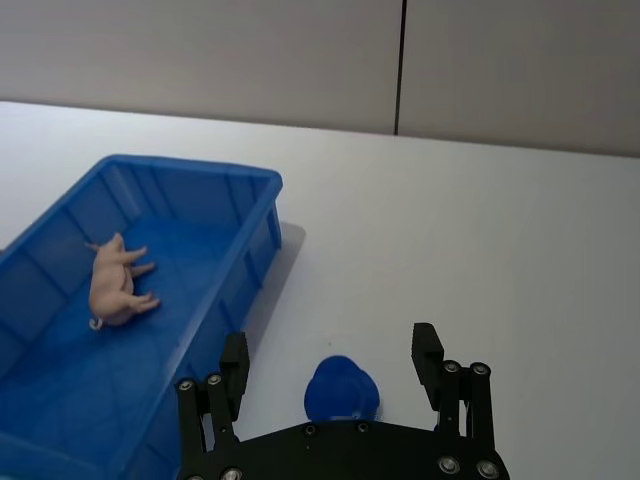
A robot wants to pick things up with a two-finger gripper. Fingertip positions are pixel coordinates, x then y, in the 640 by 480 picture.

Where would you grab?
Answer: [[86, 324], [162, 258]]

